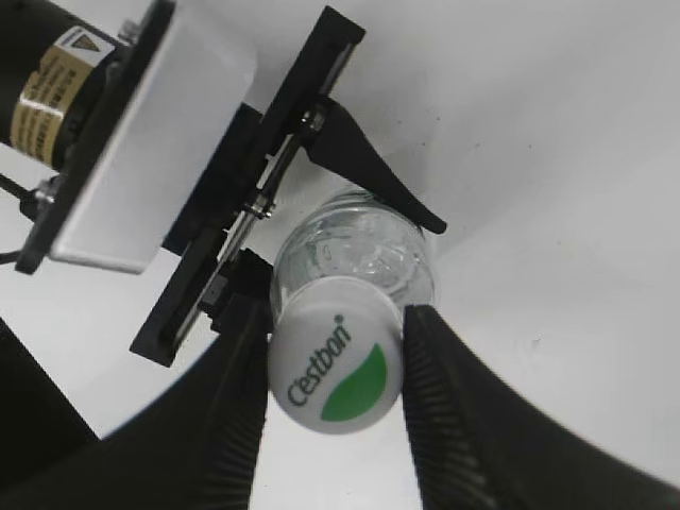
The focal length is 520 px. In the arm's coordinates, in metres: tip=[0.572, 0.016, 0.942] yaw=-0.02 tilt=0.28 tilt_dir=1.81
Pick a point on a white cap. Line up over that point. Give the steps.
White cap: at (336, 363)
Spot straight below the gripper: (337, 345)
Offset right in the picture ≈ 0.001 m
Offset up in the picture ≈ -0.001 m
Picture right, in the arm's axes = (cos(yaw), sin(yaw)) = (cos(-0.02), sin(-0.02)) = (1.000, -0.020)
Picture up, in the arm's axes = (-sin(yaw), cos(yaw)) = (0.020, 1.000)
Move = offset right × picture right + offset up × picture up = 0.001 × (1.000, -0.020) + (-0.001) × (0.020, 1.000) = (0.001, -0.001) m
Goal = tip + move = (0.572, 0.016) + (0.001, -0.001) = (0.573, 0.015) m
Distance to move = √(0.001² + (-0.001)²) = 0.001 m
Lined up to begin with (within 0.02 m)? 0.001 < 0.02, so yes
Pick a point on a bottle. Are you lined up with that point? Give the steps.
Bottle: at (353, 265)
Spot straight below the gripper: (337, 345)
Offset right in the picture ≈ 0.003 m
Offset up in the picture ≈ 0.009 m
Picture right, in the arm's axes = (cos(yaw), sin(yaw)) = (cos(-0.02), sin(-0.02)) = (1.000, -0.020)
Picture up, in the arm's axes = (-sin(yaw), cos(yaw)) = (0.020, 1.000)
Move = offset right × picture right + offset up × picture up = 0.003 × (1.000, -0.020) + 0.009 × (0.020, 1.000) = (0.003, 0.009) m
Goal = tip + move = (0.572, 0.016) + (0.003, 0.009) = (0.575, 0.025) m
Distance to move = √(0.003² + 0.009²) = 0.009 m
Lined up (within 0.02 m)? 0.009 < 0.02, so yes
